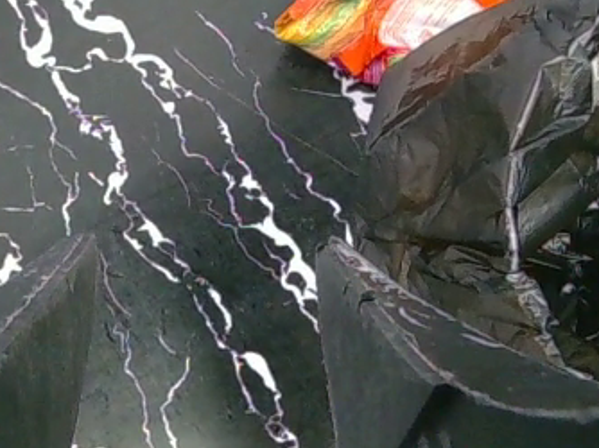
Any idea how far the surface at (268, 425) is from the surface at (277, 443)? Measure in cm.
Around 1.1cm, point to point.
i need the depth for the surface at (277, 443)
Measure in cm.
40.6cm from the camera.
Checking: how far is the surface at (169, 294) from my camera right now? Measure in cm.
The surface at (169, 294) sits about 41.1cm away.
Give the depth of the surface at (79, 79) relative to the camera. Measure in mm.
Roughly 425mm.
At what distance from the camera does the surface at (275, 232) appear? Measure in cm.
Roughly 42.5cm.
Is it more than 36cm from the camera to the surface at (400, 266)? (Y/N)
N
